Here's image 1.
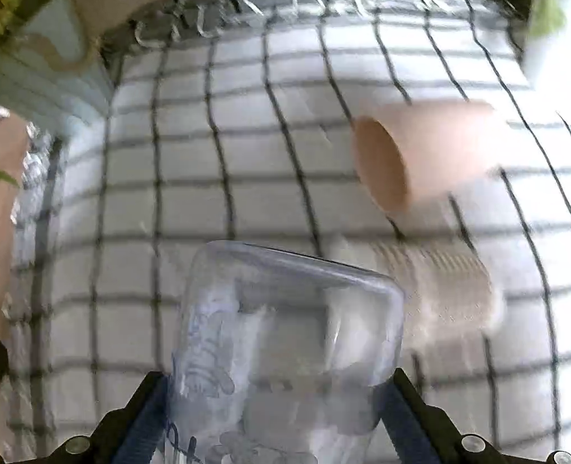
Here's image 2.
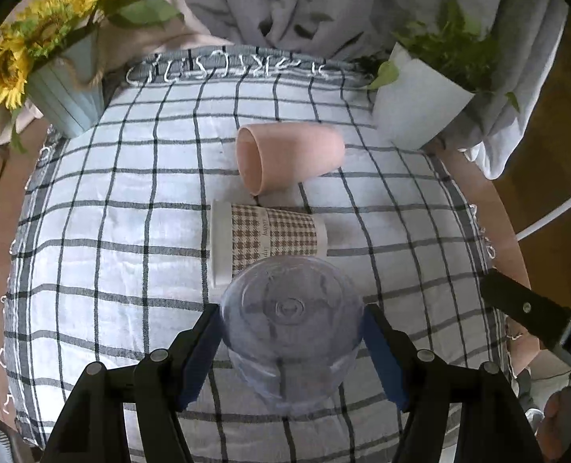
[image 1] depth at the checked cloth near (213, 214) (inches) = 11
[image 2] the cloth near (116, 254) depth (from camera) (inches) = 8
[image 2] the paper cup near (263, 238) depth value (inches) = 7
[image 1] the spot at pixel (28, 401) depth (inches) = 9
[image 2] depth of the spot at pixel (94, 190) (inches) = 9
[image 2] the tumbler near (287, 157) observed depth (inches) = 9
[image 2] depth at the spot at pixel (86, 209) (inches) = 9
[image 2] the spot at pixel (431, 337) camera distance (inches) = 9
